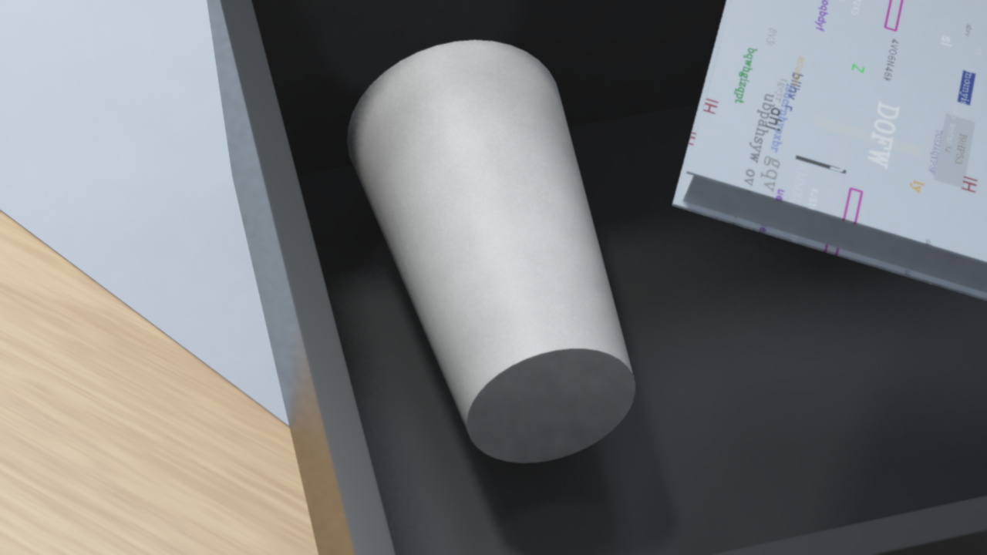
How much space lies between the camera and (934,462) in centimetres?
55.3

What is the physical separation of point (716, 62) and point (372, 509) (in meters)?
0.149

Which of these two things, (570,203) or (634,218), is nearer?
(570,203)

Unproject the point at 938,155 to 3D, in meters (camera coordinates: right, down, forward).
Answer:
(0.106, -0.029, 0.477)

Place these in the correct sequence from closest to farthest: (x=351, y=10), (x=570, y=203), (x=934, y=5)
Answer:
(x=934, y=5), (x=570, y=203), (x=351, y=10)

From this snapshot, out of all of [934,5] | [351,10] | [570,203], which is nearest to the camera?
[934,5]

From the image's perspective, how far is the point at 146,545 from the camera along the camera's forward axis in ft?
1.773

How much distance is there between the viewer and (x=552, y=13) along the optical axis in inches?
23.95

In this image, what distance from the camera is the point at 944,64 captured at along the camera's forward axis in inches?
19.26

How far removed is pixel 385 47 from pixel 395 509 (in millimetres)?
145

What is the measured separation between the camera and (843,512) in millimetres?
542

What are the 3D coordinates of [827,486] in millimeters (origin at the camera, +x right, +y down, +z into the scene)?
(92, 57, 548)

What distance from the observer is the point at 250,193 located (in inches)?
21.20

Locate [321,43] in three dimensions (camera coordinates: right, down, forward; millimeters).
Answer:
(-51, -70, 595)

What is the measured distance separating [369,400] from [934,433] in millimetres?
160

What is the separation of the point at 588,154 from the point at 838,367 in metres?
0.113

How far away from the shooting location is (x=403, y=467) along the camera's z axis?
55.3 cm

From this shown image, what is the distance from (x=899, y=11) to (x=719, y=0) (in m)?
0.131

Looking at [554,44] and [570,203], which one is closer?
[570,203]

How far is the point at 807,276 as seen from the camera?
600mm

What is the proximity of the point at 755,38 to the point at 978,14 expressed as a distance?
0.059 metres

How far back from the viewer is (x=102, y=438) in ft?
1.854
